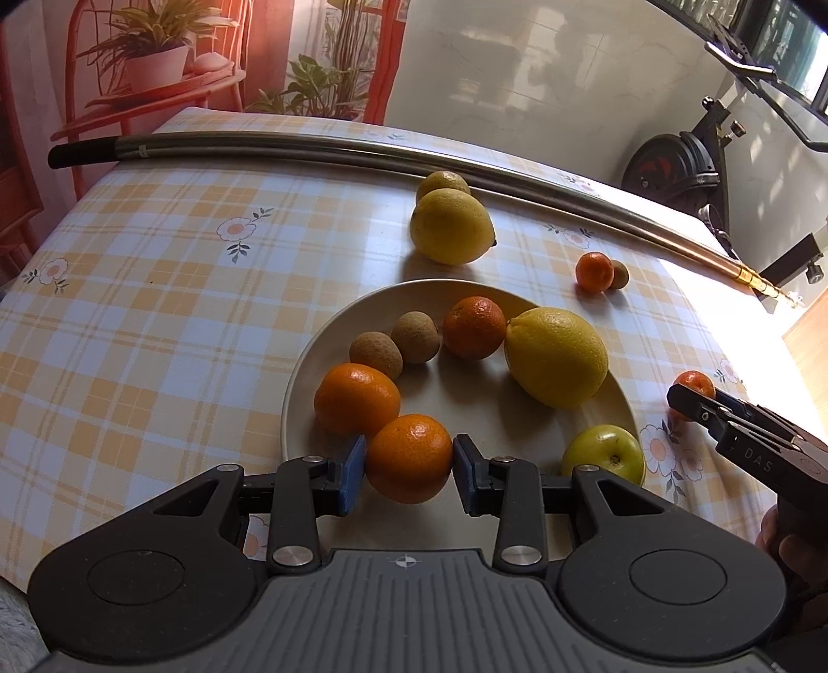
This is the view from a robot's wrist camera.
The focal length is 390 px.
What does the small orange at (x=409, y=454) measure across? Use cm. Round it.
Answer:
3 cm
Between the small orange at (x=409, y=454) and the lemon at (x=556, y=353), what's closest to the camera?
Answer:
The small orange
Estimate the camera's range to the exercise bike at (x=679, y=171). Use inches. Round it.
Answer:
38 in
